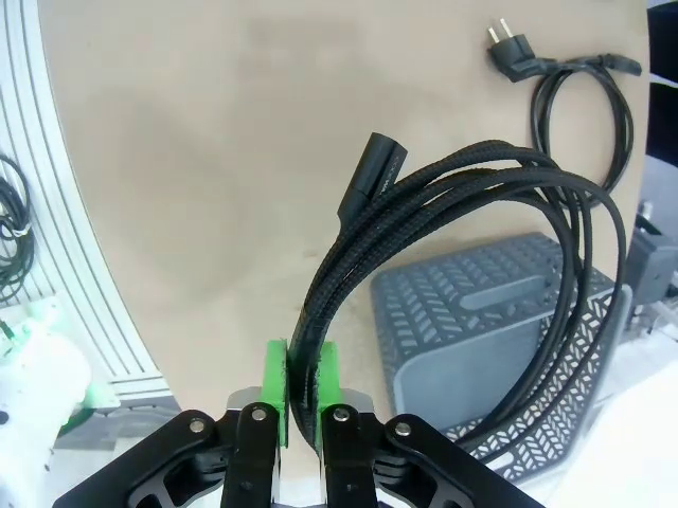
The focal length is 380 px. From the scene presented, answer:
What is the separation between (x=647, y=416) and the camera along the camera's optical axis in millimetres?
634

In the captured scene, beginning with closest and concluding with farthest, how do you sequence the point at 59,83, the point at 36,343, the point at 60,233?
the point at 59,83, the point at 60,233, the point at 36,343

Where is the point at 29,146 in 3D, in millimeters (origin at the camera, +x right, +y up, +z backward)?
(-397, 146, -358)

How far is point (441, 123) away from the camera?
29.6 centimetres

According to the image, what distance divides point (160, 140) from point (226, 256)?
4.48 inches

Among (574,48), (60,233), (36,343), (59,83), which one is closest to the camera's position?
(59,83)

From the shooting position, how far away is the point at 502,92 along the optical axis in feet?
0.948

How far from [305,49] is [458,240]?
0.220 metres

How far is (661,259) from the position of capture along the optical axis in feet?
3.732

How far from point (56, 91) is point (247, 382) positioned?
33.9cm

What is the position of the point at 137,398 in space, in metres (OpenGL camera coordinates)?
(-0.363, -0.244, -0.588)

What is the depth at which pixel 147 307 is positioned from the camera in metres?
0.331

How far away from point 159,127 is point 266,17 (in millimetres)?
118

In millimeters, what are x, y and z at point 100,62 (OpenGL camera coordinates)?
(-192, 158, -235)

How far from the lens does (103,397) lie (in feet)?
1.856

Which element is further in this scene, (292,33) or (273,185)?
(273,185)

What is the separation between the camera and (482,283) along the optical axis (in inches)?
11.91

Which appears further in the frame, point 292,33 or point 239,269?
point 239,269

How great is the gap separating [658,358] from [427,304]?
2285 mm

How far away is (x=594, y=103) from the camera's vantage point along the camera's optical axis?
0.997 ft

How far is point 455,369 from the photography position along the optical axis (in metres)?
0.442

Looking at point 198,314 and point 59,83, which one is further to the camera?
point 198,314

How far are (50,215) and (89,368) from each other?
274 mm
